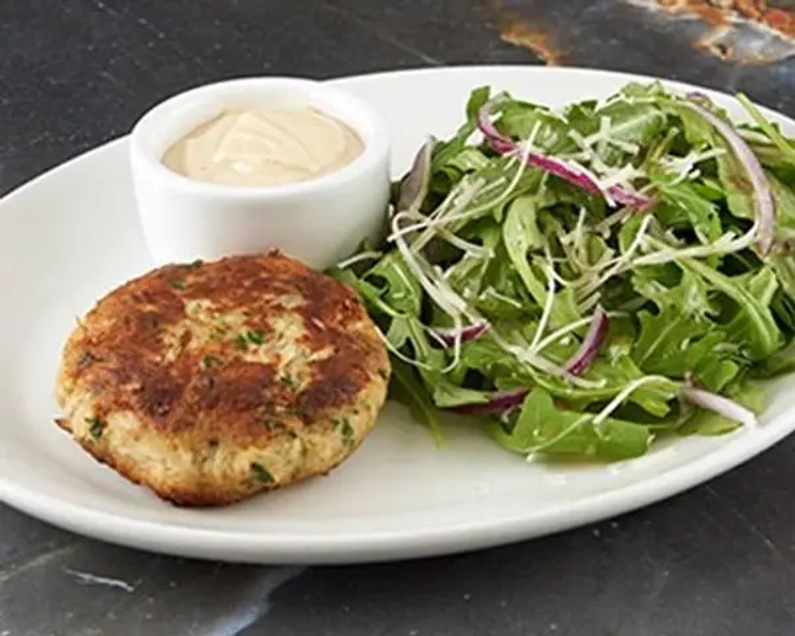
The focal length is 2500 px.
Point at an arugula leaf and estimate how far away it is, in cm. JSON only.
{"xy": [571, 432], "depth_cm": 59.7}
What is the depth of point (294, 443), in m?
0.579
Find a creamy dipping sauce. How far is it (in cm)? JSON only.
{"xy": [265, 147], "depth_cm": 67.1}
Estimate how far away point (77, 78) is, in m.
0.873
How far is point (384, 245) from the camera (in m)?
0.683
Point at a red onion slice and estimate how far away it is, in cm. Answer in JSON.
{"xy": [553, 162], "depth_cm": 65.8}
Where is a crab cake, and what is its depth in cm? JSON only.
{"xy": [224, 376], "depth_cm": 59.2}
